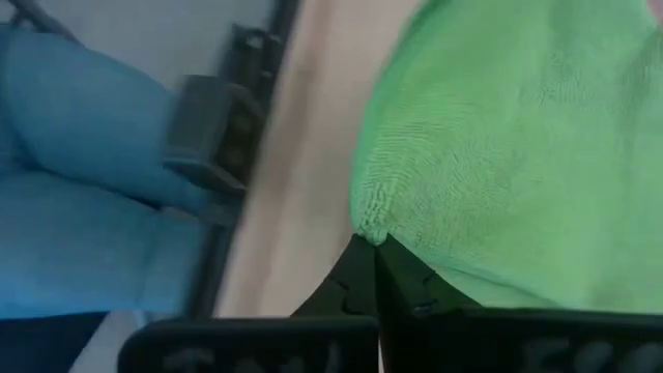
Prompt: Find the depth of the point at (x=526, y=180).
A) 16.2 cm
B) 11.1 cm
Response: A)

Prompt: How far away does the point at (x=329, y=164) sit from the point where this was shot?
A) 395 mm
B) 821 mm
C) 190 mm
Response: C)

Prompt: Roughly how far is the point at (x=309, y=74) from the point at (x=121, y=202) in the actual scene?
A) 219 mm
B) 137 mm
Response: B)

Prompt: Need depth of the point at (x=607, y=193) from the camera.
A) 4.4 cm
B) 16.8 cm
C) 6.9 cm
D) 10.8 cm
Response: B)

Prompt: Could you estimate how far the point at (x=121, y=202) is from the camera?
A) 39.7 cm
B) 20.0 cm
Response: B)

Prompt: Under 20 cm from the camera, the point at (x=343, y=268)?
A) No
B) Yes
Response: B)

